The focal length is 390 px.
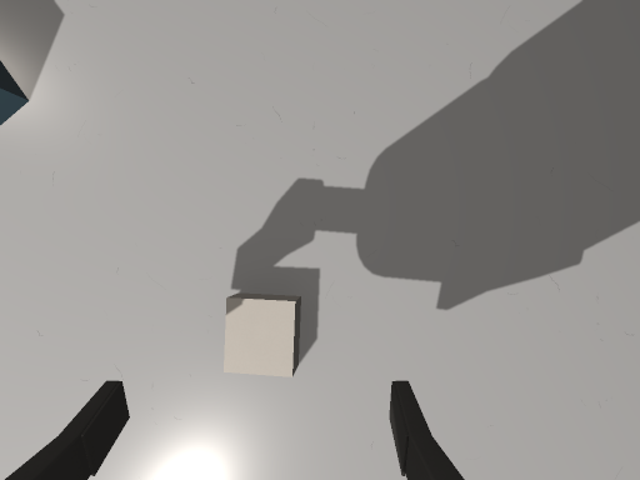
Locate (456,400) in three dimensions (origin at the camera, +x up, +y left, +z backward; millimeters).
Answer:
(-75, -64, -182)

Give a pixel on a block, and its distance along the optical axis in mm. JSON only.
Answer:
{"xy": [263, 334], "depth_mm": 174}

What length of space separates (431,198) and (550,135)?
6.0 cm

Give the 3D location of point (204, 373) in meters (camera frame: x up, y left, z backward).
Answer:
(-0.066, 0.057, -0.195)

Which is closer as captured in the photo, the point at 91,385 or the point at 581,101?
the point at 581,101

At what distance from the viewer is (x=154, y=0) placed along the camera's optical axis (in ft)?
0.655

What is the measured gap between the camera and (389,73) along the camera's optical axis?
18.7cm

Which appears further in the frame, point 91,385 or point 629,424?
point 91,385

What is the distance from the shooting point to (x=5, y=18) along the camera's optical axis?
20.8 centimetres

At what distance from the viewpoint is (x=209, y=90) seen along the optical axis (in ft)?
0.644

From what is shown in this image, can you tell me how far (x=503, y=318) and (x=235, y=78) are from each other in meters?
0.172

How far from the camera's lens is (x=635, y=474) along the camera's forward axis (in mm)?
174

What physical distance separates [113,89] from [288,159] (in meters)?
0.099

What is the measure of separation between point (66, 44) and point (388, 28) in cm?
16.5

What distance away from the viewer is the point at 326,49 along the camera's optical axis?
190 millimetres

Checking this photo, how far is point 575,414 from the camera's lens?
177 millimetres

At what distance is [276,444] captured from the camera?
0.191 metres
